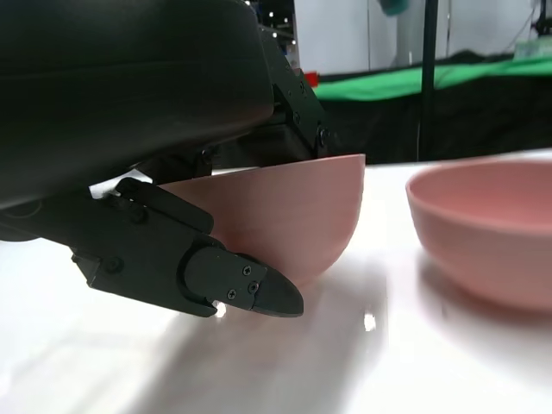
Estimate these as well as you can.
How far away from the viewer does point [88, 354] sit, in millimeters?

~180mm.

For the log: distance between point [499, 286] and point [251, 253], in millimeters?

~114mm.

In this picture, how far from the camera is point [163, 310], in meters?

~0.211m.

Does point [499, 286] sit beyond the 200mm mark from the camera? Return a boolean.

False

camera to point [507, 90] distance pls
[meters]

~0.716m.

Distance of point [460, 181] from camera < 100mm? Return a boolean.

False

